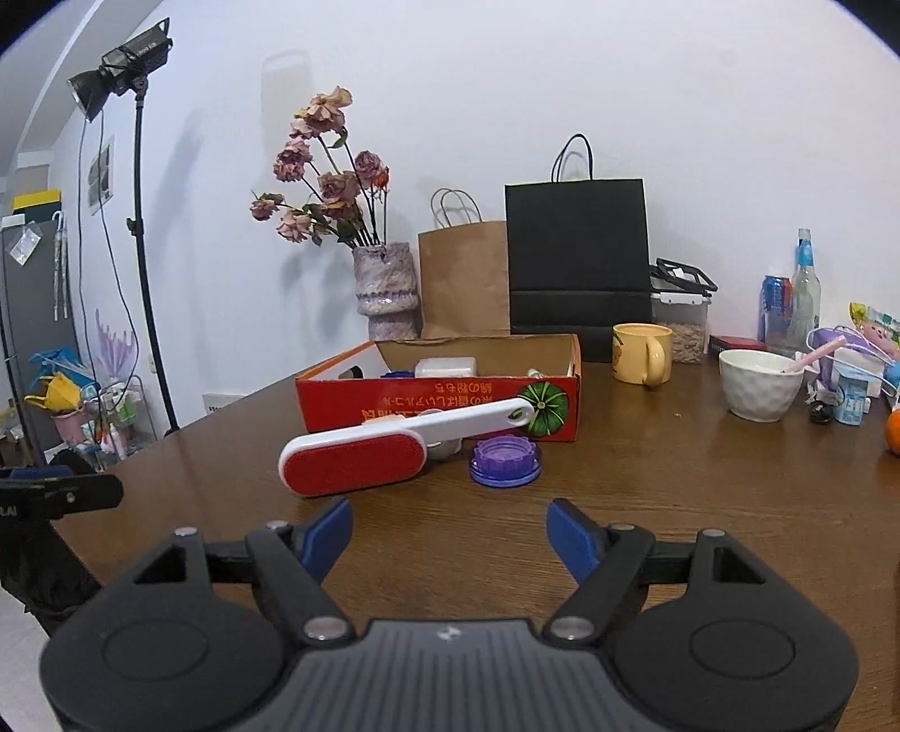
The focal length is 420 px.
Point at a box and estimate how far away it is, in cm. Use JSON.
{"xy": [345, 389], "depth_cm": 46.7}
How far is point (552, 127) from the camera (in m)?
0.689
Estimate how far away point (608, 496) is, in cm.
32.1
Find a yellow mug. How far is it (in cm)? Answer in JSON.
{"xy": [642, 347], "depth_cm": 55.4}
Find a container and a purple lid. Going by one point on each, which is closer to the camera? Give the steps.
Container: at (679, 311), depth ≈ 63.5 cm
Purple lid: at (507, 461), depth ≈ 34.9 cm
Compare the depths: 34.9 < 63.5
Answer: purple lid
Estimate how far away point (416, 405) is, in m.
0.450
